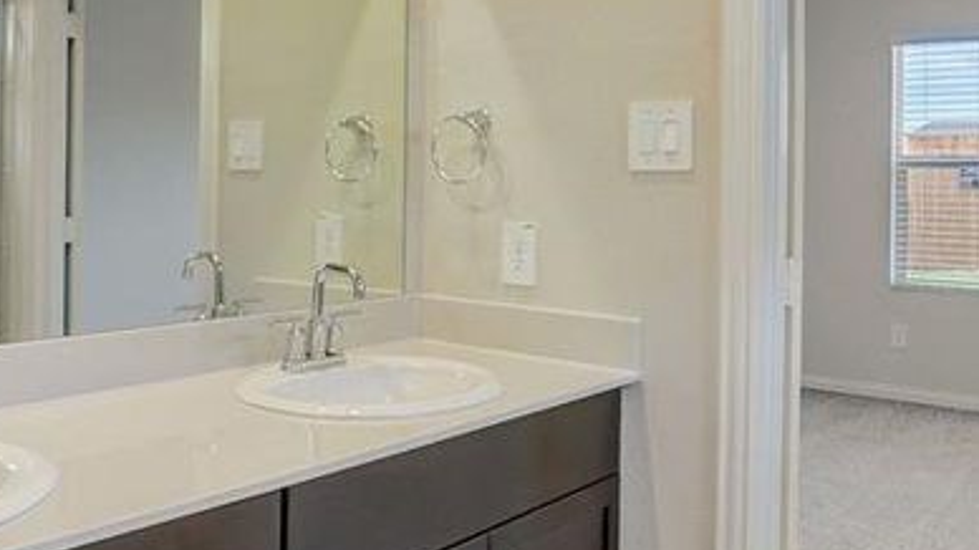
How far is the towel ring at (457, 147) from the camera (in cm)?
232.4
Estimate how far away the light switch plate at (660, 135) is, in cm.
198.7
